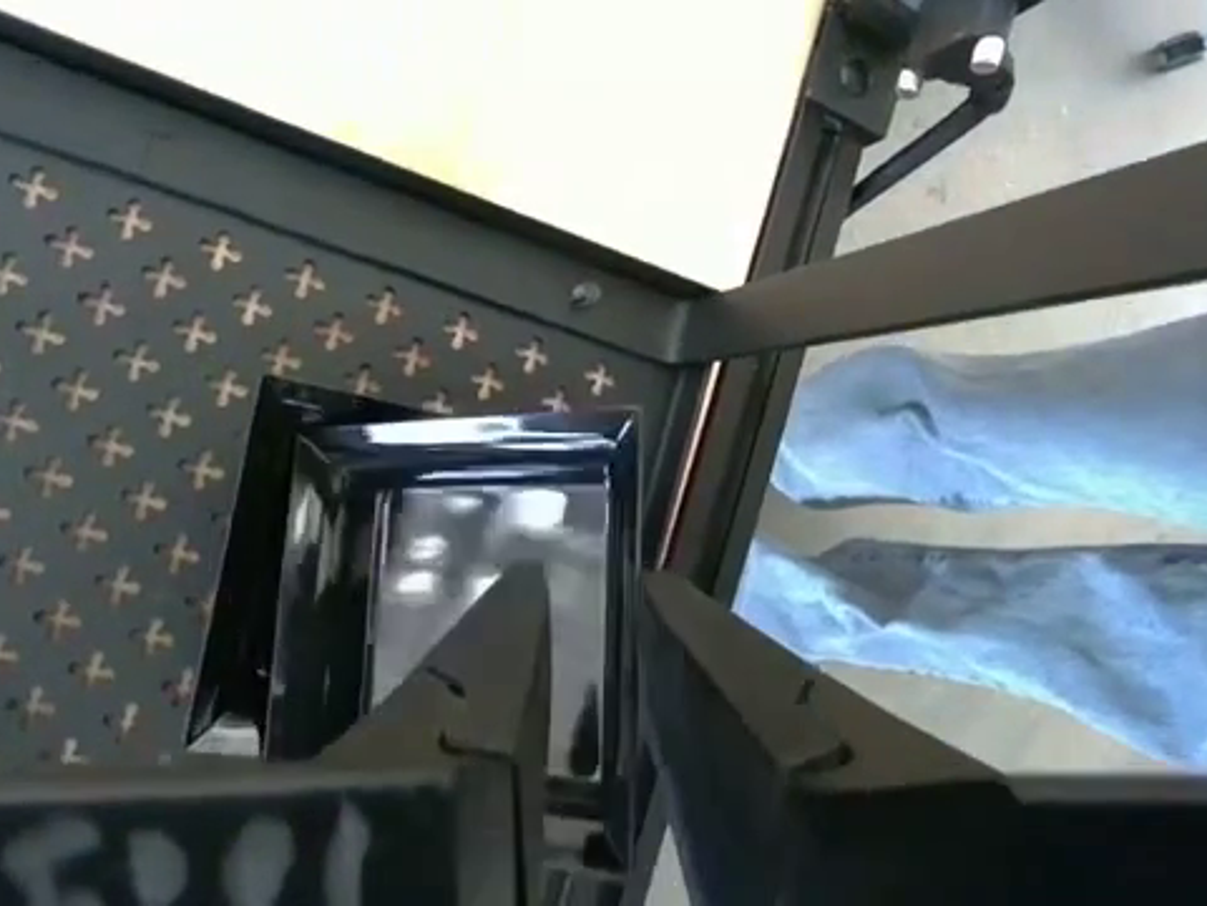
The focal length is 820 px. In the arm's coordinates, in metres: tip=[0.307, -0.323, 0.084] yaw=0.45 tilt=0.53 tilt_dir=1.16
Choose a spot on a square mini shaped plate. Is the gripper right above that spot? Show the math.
Square mini shaped plate: pixel (426, 499)
Going straight down, the gripper lands at: (475, 556)
Offset right in the image ≈ -0.008 m
Offset up in the image ≈ 0.012 m
Image right, in the arm's axes = (cos(yaw), sin(yaw)) = (cos(0.45), sin(0.45)) = (0.900, 0.435)
Image up, in the arm's axes = (-sin(yaw), cos(yaw)) = (-0.435, 0.900)
Move = offset right · image right + offset up · image up = -0.008 · (0.900, 0.435) + 0.012 · (-0.435, 0.900) = (-0.012, 0.007) m
New position = tip + move = (0.307, -0.323) + (-0.012, 0.007) = (0.295, -0.316) m
Distance to move = √((-0.012)² + 0.007²) = 0.014 m
Lined up (within 0.02 m)? 0.014 < 0.02, so yes
